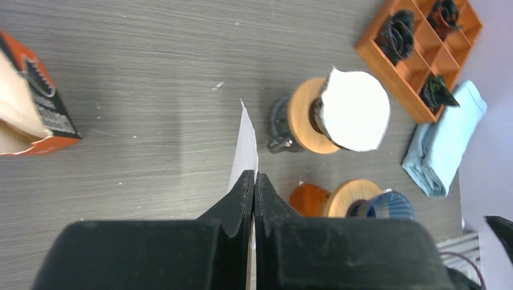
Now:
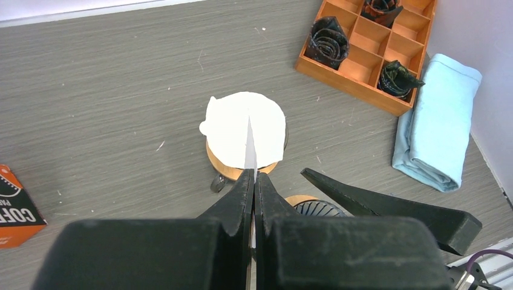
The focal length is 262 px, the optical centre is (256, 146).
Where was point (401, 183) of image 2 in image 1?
[402, 181]
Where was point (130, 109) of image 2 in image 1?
[193, 32]
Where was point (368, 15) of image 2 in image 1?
[432, 21]
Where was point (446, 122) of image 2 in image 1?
[454, 142]
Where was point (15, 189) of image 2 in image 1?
[49, 88]
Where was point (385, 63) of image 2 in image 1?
[430, 74]
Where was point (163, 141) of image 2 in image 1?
[221, 82]
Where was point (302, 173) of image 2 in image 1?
moved
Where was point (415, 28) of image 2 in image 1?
[453, 48]
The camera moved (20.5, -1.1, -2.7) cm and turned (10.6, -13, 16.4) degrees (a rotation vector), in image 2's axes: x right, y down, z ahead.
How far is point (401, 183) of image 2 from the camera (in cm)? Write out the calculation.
Match in image 1: (402, 181)
Lens distortion: small
With the camera's turn undone = (402, 181) rotated by (-10.6, 13, -16.4) degrees = (512, 180)
Disparity in x = 512 - 401 = 111 px
Pixels from centre = 512 - 256 = 256 px
Depth = (focal length × move right - pixels from centre × move ahead) / disparity = (262 × 20.5 - 256 × (-2.7)) / 111 = (5371 - (-691.2)) / 111 = 6062.2 / 111 = 54.6 cm
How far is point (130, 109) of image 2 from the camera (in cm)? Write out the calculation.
Match in image 1: (193, 32)
Lens distortion: small
With the camera's turn undone = (193, 32) rotated by (-10.6, 13, -16.4) degrees = (234, 101)
Disparity in x = 234 - 130 = 104 px
Pixels from centre = 234 - 256 = -22 px
Depth = (focal length × move right - pixels from centre × move ahead) / disparity = (262 × 20.5 - (-22) × (-2.7)) / 104 = (5371 - 59.4) / 104 = 5311.6 / 104 = 51.1 cm
